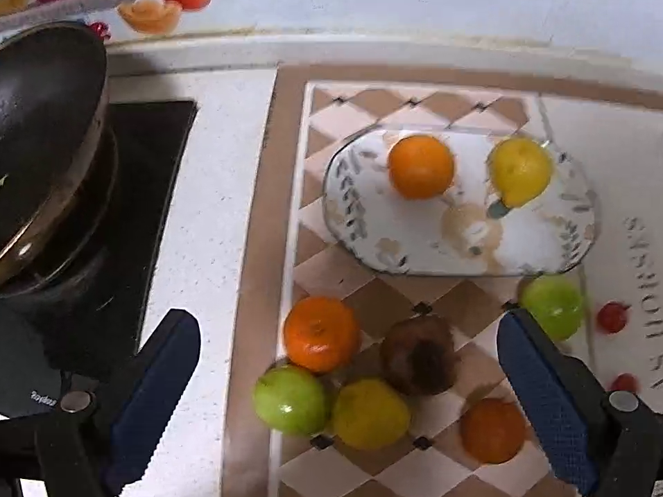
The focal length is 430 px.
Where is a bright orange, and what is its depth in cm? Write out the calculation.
Position in the image: (322, 329)
Edge pixels: (283, 335), (359, 335)
Size in pixels = 359 - 283 = 76 px
Physical size ≈ 5.9 cm
Depth = focal length · physical size / size in pixels = 430 · 5.9 / 76 = 33.4 cm
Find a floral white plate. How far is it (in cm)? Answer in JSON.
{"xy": [441, 236], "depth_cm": 39.2}
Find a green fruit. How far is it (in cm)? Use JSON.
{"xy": [291, 401], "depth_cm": 28.3}
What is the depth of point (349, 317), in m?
0.322
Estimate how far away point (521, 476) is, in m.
0.284
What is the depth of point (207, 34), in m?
0.487
